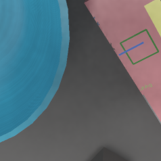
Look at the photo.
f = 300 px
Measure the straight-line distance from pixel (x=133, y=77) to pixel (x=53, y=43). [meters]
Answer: ~0.049 m
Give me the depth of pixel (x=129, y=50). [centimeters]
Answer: ~15.1 cm
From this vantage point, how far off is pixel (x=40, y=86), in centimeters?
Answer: ~14.4 cm
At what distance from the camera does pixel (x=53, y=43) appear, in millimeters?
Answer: ~136 mm
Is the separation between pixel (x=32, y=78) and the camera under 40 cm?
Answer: yes
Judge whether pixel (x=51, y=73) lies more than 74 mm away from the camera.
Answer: yes
